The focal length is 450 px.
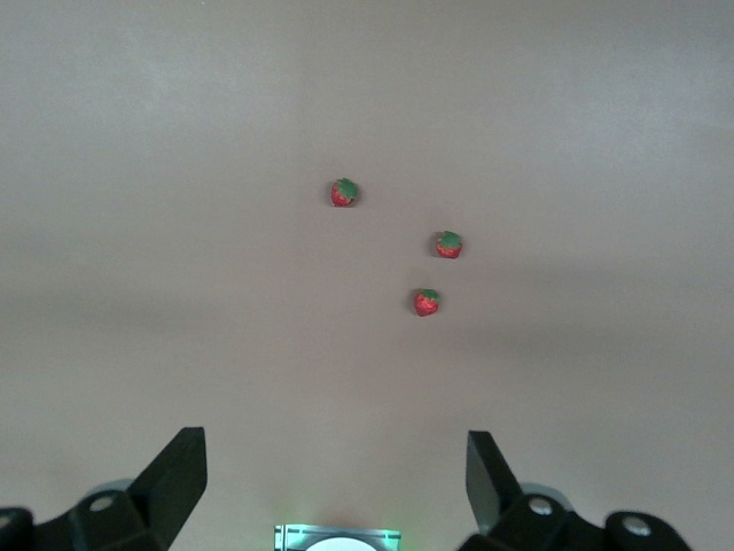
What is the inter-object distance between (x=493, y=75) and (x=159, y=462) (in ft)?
1.732

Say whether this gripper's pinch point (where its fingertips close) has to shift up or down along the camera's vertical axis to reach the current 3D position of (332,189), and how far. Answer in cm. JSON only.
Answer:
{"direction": "up", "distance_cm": 16.6}

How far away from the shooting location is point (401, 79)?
517 mm

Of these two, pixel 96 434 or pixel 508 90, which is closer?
pixel 508 90

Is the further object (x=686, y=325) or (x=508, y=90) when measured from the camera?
(x=686, y=325)

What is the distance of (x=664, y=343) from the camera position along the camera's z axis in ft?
1.986

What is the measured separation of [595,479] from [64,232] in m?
0.820

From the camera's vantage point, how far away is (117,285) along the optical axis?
1.905 feet

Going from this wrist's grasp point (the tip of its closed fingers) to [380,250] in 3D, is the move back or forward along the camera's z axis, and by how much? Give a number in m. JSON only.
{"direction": "forward", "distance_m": 0.408}

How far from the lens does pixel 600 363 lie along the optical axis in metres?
0.612

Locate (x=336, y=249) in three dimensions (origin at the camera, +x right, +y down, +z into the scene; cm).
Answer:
(-4.3, -3.5, 57.1)

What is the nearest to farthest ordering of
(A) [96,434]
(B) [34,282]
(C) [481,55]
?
(C) [481,55], (B) [34,282], (A) [96,434]

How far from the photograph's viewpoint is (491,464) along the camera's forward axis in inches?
4.83

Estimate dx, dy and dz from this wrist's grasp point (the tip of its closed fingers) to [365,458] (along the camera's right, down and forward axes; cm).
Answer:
(0.4, 20.7, 48.8)

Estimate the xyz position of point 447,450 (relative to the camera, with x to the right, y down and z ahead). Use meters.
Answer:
(0.114, 0.254, 0.649)

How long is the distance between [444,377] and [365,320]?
138 mm

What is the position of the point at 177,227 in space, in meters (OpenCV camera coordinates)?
(-0.245, -0.063, 0.561)

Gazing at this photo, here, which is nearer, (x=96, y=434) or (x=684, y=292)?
(x=684, y=292)

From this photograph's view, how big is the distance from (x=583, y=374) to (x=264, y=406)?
17.74 inches

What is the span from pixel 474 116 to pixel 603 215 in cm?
20.9

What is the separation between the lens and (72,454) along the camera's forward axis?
64.8cm

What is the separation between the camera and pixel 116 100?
20.50 inches

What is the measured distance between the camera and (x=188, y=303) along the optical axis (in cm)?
58.8

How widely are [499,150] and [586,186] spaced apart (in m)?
0.120

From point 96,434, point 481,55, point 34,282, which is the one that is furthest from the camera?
point 96,434

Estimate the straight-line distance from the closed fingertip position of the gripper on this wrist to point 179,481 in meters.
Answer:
0.058

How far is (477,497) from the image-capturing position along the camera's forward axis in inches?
5.23
